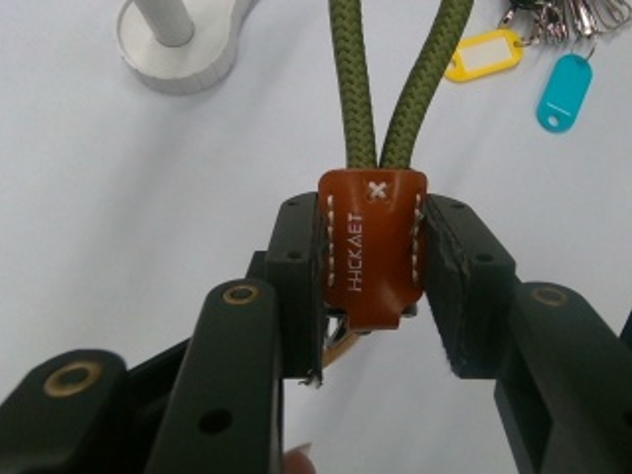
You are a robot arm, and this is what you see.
Q: Which of the two, the spot at pixel (603, 277) or the spot at pixel (291, 334), is further from the camera? Answer in a sentence.
A: The spot at pixel (603, 277) sits farther back.
Q: Which of the two, the spot at pixel (340, 309) or the spot at pixel (322, 451), is further from the camera? Answer in a sentence.
A: The spot at pixel (322, 451) sits farther back.
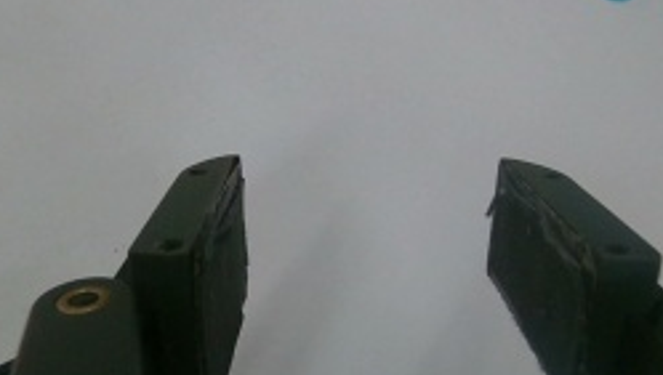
Q: Which of the two, the spot at pixel (91, 206) or the spot at pixel (89, 363), is further from the camera? Answer in a sentence.
A: The spot at pixel (91, 206) sits farther back.
Q: Which of the two, the spot at pixel (278, 259) or the spot at pixel (635, 182), is further from the camera? Answer in a sentence.
A: The spot at pixel (635, 182) sits farther back.
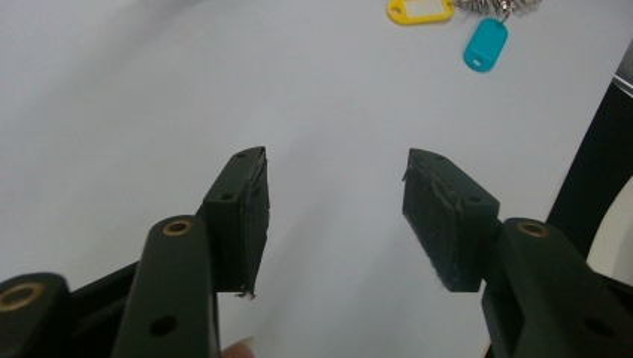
Q: Which of the two, the spot at pixel (502, 151) or the spot at pixel (460, 273), is further from the camera? Answer in a sentence.
A: The spot at pixel (502, 151) sits farther back.
Q: Which of the two, the spot at pixel (318, 179) or the spot at pixel (215, 221), is further from the camera? Answer in a sentence.
A: The spot at pixel (318, 179) sits farther back.
